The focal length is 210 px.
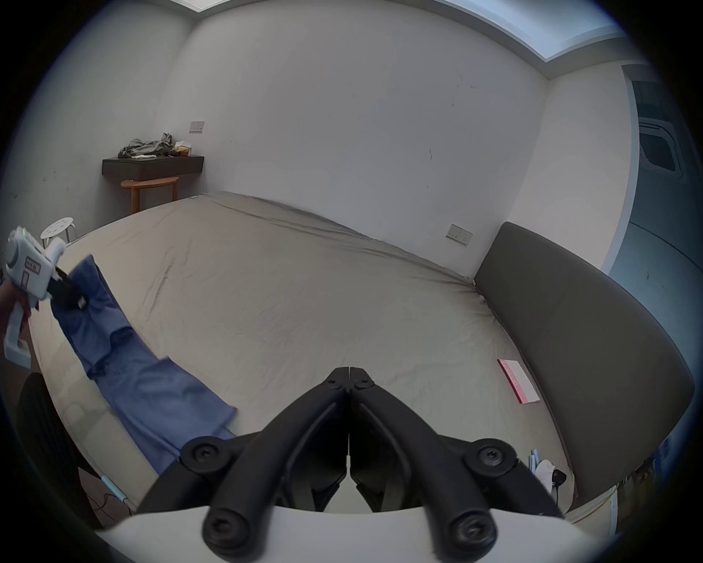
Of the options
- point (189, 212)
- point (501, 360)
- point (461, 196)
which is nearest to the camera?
point (501, 360)

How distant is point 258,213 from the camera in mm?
1074

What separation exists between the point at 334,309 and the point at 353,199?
90.1cm

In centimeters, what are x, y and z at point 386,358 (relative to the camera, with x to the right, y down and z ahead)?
(8.7, 19.4, 50.0)

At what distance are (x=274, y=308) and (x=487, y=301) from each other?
1.188 metres

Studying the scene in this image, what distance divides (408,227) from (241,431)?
1328 millimetres

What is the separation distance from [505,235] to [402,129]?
0.931m

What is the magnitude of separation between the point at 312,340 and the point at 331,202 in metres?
1.047

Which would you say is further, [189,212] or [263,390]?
[189,212]

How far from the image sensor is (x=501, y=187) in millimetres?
1066

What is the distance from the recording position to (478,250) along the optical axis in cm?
128.6

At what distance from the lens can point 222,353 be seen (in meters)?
0.354

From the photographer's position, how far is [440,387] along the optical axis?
1.513 ft

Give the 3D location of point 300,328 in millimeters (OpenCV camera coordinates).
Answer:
(-127, 115, 492)

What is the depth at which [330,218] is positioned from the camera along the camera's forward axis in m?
1.338

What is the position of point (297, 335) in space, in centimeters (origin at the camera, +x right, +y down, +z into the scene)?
(-12.7, 12.7, 47.2)

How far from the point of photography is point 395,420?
0.203 ft

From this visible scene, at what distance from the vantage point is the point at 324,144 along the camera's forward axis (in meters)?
1.120

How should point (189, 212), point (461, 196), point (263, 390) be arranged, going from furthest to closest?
1. point (461, 196)
2. point (189, 212)
3. point (263, 390)

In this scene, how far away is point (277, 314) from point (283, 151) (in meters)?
1.179

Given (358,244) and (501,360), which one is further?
(358,244)

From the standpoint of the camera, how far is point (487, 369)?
56.8cm

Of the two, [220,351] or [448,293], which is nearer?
[220,351]
